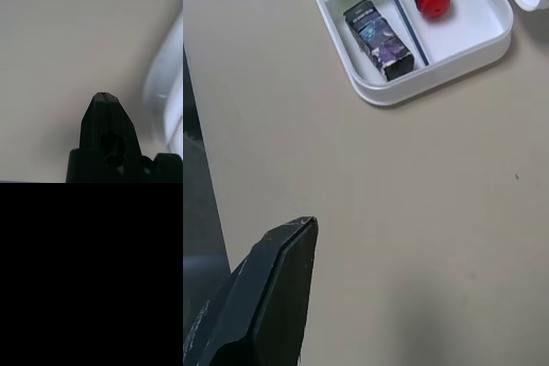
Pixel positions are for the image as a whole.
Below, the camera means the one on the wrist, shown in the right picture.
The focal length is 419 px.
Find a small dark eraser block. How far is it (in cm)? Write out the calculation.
Position in the image: (381, 37)
Edge pixels: (364, 51), (392, 31)
Size in the image = √((392 - 364)² + (51 - 31)²) = 34 px
Physical size ≈ 1.7 cm
Distance from the camera = focal length · physical size / size in the image = 419 · 1.7 / 34 = 20.9 cm
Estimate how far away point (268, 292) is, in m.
0.09
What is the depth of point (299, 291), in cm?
10.6
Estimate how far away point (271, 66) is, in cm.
22.4
